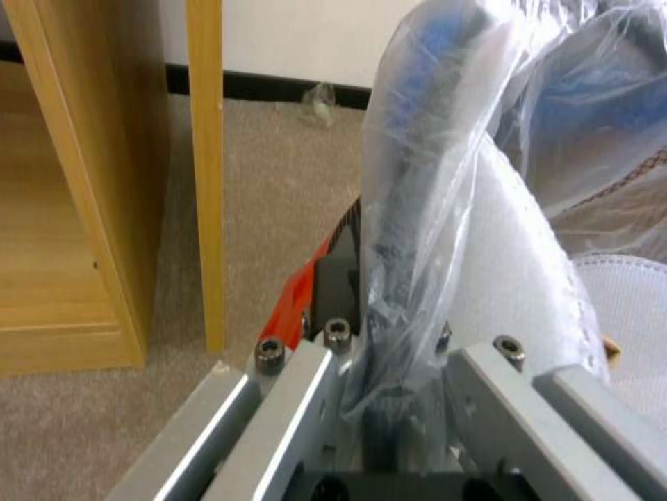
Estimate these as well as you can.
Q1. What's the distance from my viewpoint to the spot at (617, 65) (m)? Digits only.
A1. 0.138

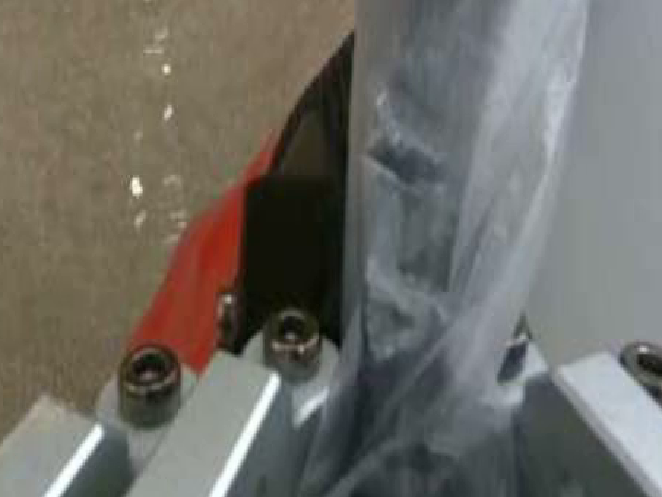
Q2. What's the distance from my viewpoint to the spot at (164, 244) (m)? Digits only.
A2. 0.448

